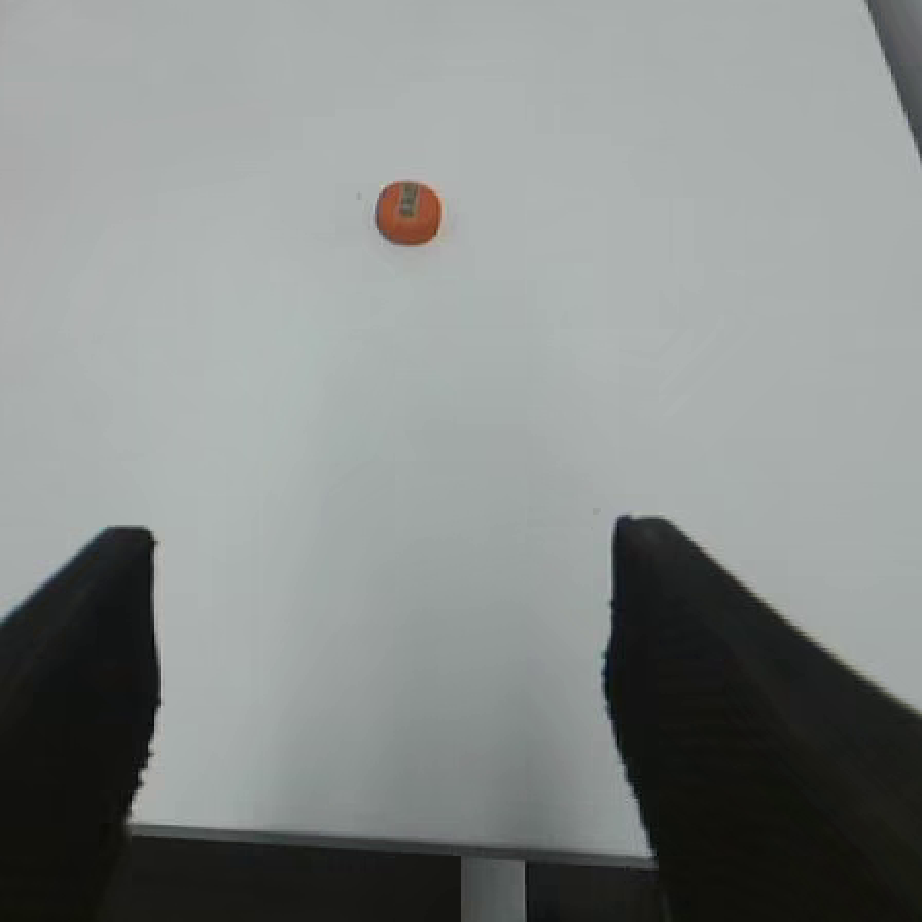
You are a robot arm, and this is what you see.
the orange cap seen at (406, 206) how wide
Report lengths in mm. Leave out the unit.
28

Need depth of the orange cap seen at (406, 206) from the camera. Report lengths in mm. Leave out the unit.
436

